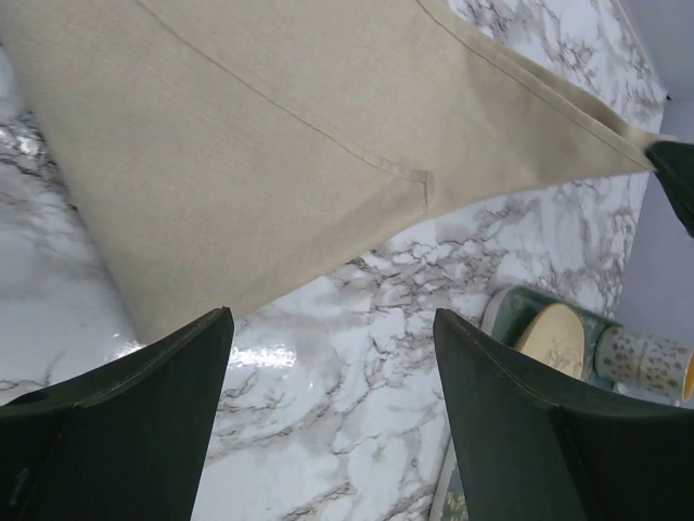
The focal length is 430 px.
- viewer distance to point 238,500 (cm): 29.5
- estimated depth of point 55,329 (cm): 20.9
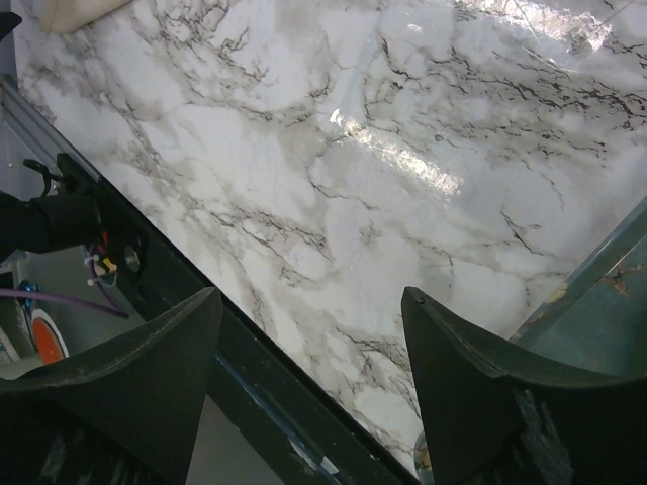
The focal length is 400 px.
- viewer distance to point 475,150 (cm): 20.1
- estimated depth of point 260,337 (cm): 35.7
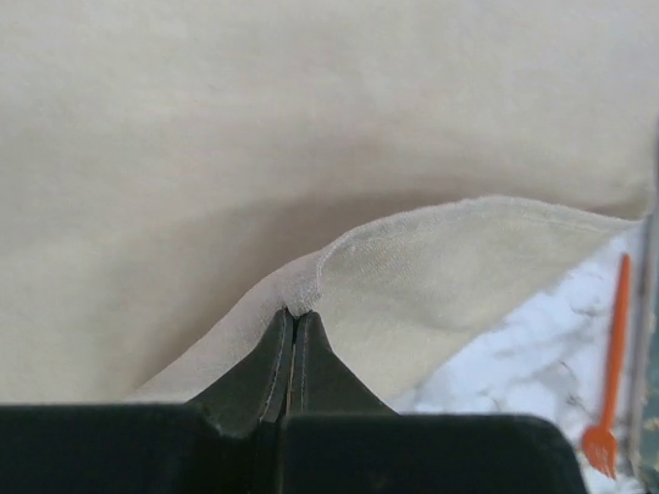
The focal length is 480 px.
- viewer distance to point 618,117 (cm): 27.3
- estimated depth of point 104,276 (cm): 23.1
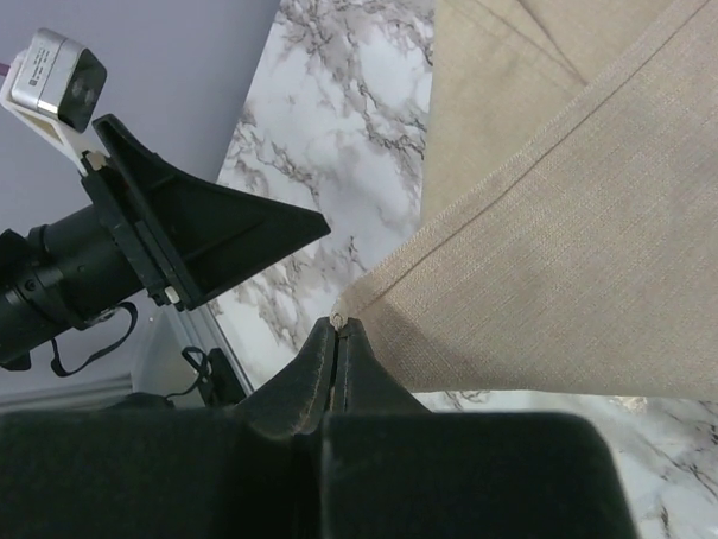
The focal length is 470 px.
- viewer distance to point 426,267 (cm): 16.4
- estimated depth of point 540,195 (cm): 16.0
